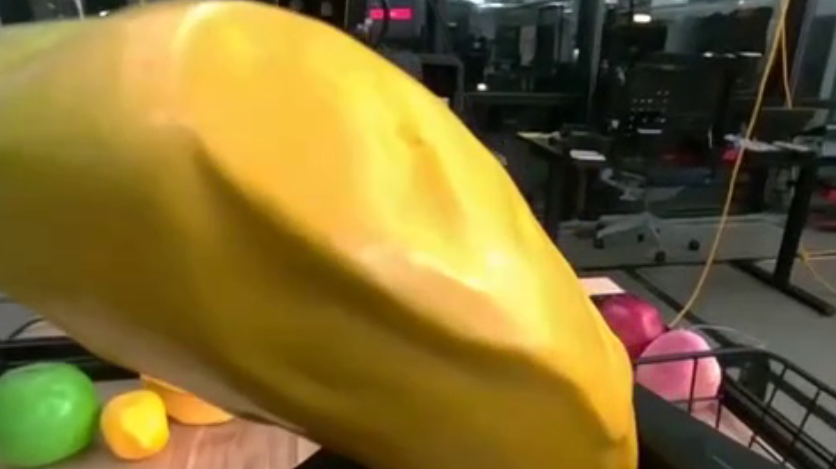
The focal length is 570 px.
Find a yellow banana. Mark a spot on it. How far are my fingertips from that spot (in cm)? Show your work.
Where the fingertips would meet: at (516, 384), depth: about 10.9 cm
Yellow banana: at (171, 162), depth: about 5.3 cm
Ahead = object depth - fingertip depth = 5.3 - 10.9 = -5.6 cm
Right of the fingertips: about -3.8 cm
Down from the fingertips: about -3.0 cm
Total distance = sqrt(ahead^2 + right^2 + down^2) = sqrt((-5.6)^2 + (-3.8)^2 + (-3.0)^2) = 7.4 cm
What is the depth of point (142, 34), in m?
0.056
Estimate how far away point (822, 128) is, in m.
2.549
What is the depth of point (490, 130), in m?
3.677
